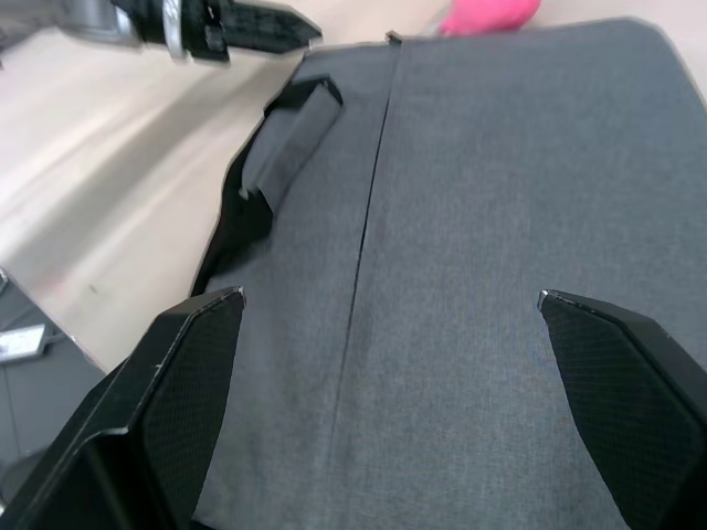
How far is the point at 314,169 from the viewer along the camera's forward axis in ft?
0.913

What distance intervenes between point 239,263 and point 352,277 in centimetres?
7.3

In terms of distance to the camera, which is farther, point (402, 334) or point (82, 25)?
point (82, 25)

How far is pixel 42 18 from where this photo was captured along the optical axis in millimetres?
308

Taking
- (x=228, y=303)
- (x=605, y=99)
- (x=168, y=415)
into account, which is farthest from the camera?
(x=605, y=99)

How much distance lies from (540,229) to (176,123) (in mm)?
330

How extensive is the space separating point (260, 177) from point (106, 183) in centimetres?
19.2

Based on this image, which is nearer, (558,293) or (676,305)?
(558,293)

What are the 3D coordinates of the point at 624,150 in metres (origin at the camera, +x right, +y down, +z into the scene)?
(0.149, -0.063, 0.235)

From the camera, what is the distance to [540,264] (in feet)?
0.679

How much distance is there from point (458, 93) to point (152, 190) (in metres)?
0.241

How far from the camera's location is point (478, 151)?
25.3cm

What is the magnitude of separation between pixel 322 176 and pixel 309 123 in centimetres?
3.6

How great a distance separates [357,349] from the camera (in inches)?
7.93

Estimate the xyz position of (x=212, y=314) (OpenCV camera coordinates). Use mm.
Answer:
(-27, 9, 82)

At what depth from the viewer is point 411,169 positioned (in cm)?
25.6

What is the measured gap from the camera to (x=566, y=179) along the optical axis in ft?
0.757

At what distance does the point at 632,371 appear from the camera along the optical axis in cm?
6.9

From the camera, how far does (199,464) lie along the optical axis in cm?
7.4

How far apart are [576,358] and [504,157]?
0.182 metres

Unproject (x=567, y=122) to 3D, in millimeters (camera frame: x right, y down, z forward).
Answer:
(127, -85, 256)

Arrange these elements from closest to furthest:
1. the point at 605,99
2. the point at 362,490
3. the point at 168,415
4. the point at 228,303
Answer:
the point at 168,415, the point at 228,303, the point at 362,490, the point at 605,99
